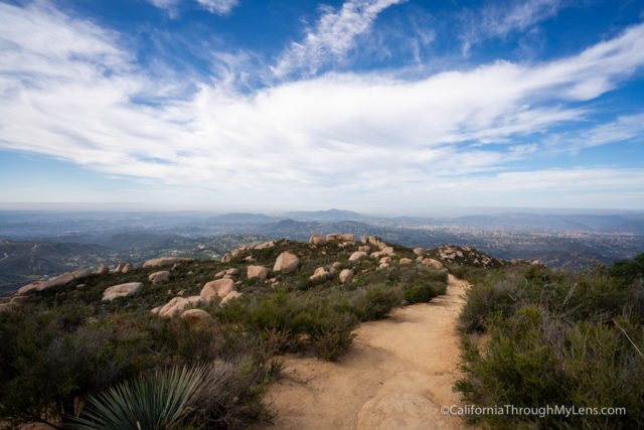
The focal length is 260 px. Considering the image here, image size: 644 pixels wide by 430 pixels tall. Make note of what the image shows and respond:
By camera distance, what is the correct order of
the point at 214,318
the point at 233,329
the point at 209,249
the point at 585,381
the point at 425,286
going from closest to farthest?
the point at 585,381
the point at 233,329
the point at 214,318
the point at 425,286
the point at 209,249

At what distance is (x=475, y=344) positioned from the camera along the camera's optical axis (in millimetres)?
4707

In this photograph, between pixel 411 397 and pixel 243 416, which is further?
pixel 411 397

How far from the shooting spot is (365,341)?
614cm

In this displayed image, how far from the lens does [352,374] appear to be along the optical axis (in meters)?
4.55

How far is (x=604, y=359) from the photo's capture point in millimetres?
2500

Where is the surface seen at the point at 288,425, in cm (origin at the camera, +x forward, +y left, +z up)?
(317, 40, -252)

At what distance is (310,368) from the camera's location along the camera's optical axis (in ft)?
15.1

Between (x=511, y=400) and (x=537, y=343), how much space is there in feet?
2.77

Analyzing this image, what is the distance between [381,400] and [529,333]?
2127 millimetres

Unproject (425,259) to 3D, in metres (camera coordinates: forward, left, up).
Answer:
(20.30, -7.90, -3.39)

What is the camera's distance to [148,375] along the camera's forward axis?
125 inches

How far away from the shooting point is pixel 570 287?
5.96 meters

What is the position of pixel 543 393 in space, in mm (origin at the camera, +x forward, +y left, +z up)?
(2555, -2140, -1718)

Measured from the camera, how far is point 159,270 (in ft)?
73.9

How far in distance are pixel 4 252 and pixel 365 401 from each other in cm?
9999

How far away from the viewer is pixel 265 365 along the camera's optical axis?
13.1 ft

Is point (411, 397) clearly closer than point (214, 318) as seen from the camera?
Yes

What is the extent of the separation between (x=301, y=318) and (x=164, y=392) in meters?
2.87

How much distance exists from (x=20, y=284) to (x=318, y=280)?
54.9 meters

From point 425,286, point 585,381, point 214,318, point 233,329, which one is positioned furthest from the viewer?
point 425,286

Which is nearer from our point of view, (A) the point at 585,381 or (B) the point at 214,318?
(A) the point at 585,381

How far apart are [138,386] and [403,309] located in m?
8.07
